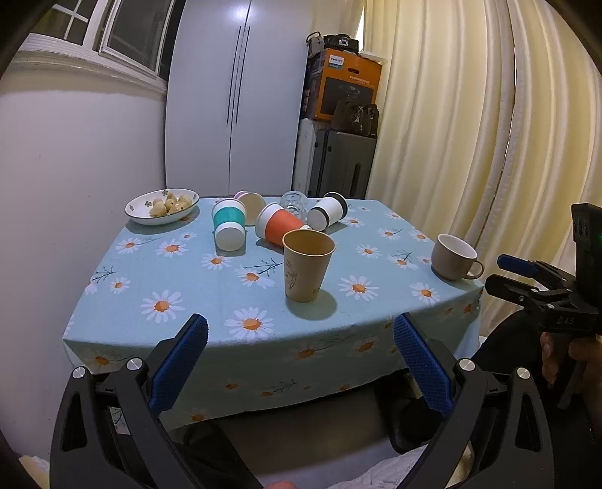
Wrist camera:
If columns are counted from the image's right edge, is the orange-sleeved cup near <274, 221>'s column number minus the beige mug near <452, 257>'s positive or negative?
Positive.
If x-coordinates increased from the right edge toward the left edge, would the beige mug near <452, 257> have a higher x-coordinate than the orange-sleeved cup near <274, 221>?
No.
